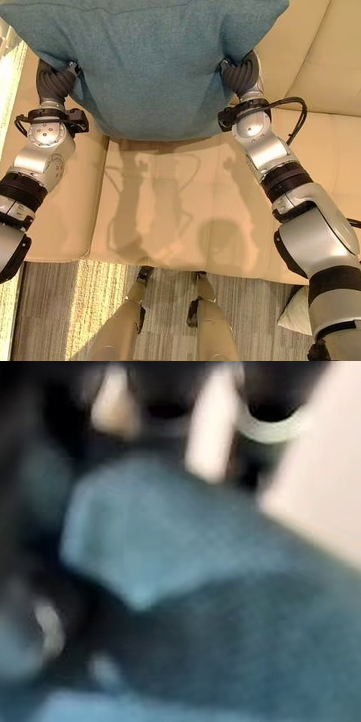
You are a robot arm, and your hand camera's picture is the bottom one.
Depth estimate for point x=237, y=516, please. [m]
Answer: Around 0.094 m.
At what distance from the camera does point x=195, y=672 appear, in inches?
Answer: Around 3.3 in.
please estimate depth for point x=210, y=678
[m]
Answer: Around 0.084 m.
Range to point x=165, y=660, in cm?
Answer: Around 8.6 cm.
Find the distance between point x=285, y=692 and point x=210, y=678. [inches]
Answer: Around 0.5 in.
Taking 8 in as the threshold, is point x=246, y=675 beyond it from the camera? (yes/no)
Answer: No.
